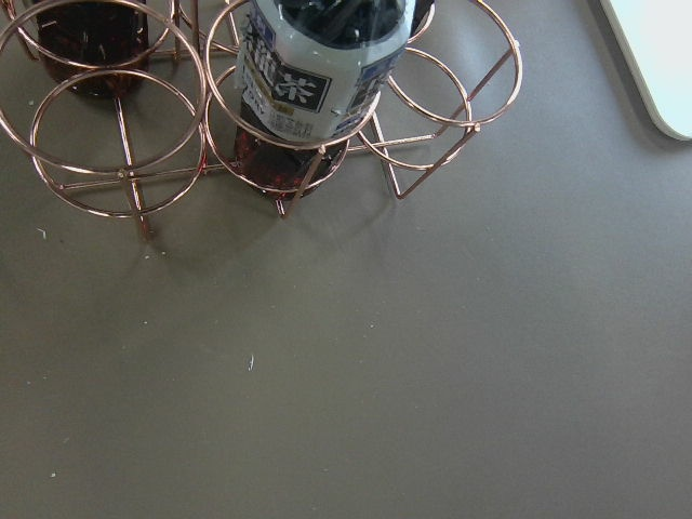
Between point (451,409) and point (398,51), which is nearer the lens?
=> Point (398,51).
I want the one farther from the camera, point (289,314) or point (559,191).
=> Point (559,191).
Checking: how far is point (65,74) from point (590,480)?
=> 17.5 inches.
